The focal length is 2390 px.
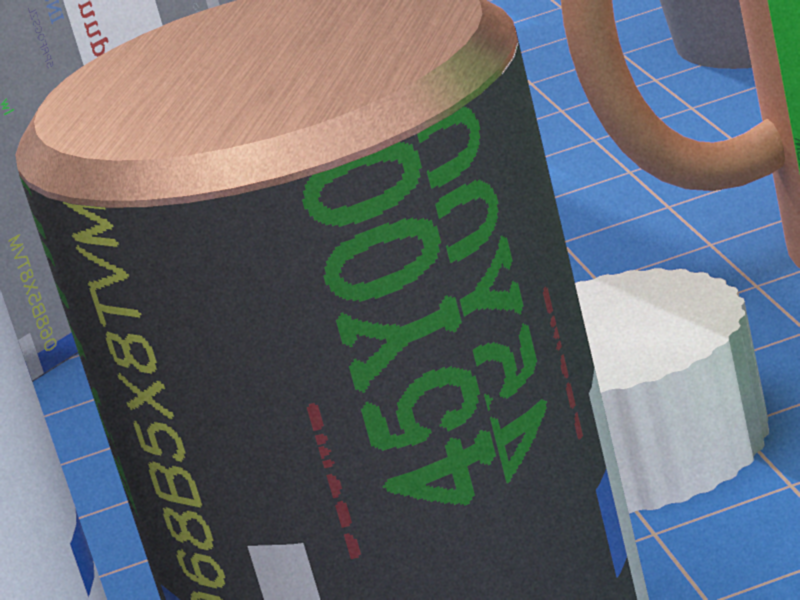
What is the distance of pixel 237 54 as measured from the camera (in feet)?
1.139

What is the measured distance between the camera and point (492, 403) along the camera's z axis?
0.332m

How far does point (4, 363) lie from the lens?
1.030ft

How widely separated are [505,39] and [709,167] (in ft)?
0.492

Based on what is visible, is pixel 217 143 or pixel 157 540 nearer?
pixel 217 143

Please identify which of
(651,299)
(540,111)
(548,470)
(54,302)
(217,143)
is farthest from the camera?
(540,111)

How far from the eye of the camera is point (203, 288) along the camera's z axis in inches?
12.51

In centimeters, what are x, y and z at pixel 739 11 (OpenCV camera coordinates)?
(8.4, -7.1, 59.3)

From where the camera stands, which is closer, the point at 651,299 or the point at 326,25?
the point at 326,25

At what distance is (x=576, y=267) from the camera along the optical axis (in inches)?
20.46

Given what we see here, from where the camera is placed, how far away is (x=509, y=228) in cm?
33.0

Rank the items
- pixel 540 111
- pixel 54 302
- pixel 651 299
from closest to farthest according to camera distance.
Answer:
pixel 651 299 → pixel 54 302 → pixel 540 111

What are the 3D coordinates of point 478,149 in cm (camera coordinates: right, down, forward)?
(1.1, -2.0, 32.3)

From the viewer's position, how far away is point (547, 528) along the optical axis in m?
0.344

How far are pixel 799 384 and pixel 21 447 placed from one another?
183 millimetres

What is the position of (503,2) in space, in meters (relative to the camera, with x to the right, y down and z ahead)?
(0.030, -0.087, 0.696)

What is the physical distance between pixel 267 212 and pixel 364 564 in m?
0.055

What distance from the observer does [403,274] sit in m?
0.319

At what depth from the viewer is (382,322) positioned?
0.320m

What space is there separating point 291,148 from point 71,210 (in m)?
0.033

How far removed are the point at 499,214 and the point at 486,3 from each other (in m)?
0.035

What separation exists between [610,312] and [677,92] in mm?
172
